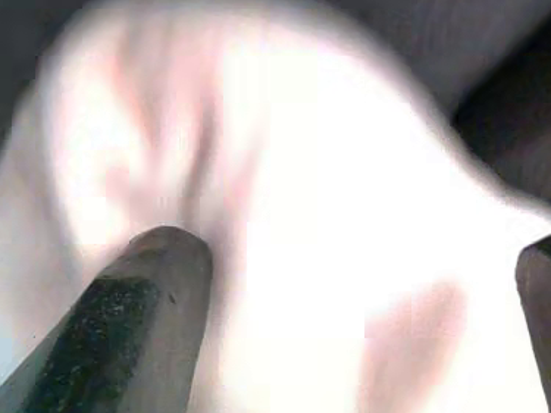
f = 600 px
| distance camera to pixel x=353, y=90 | 12 cm. |
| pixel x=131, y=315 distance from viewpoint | 7 cm. |
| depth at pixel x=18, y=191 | 12 cm. |
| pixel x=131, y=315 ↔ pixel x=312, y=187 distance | 5 cm. |
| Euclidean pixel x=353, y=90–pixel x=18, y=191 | 7 cm. |
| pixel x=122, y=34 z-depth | 11 cm. |
